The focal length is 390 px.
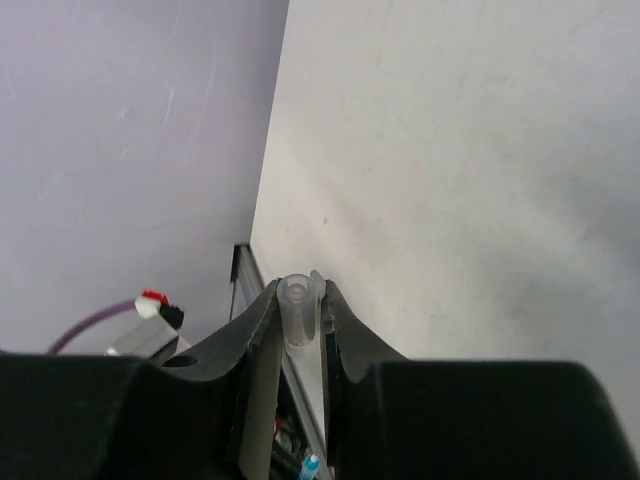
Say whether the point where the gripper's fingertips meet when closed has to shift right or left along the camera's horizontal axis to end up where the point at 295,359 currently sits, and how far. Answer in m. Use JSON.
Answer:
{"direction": "left", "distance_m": 0.027}

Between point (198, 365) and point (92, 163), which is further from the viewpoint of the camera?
point (92, 163)

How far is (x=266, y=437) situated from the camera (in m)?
0.094

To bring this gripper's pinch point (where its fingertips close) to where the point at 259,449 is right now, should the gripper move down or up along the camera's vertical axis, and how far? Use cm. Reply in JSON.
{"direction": "down", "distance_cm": 2.7}

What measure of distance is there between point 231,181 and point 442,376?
2.299 feet

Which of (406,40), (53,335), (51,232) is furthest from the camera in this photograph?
(53,335)

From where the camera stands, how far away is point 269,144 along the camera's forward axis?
61.0cm

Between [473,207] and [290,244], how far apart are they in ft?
1.053

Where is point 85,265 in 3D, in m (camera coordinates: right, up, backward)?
(-0.414, -0.035, -0.684)

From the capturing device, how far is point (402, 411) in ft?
0.105

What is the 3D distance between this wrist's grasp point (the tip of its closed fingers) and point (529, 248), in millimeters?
128

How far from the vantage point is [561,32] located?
0.184 metres

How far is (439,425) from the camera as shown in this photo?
0.103 feet

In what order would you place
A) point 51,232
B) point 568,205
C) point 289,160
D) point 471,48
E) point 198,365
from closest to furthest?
point 198,365 → point 568,205 → point 471,48 → point 289,160 → point 51,232

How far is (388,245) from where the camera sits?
0.320 m

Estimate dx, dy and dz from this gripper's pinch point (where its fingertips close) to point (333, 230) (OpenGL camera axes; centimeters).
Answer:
(2.0, 3.3, -26.1)

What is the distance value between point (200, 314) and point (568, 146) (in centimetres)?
79.5

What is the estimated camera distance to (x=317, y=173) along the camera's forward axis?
1.458 ft

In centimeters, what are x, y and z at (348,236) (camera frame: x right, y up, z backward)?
(2.7, 0.9, -38.1)

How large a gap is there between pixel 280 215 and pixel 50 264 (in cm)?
41.9

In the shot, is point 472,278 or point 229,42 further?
point 229,42

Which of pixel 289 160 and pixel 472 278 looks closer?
pixel 472 278

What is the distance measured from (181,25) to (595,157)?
21.55 inches

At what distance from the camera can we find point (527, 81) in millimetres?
201

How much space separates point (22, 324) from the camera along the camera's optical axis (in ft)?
2.291

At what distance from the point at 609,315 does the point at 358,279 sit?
218mm

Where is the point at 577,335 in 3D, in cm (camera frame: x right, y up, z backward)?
(12.0, -4.2, -18.1)
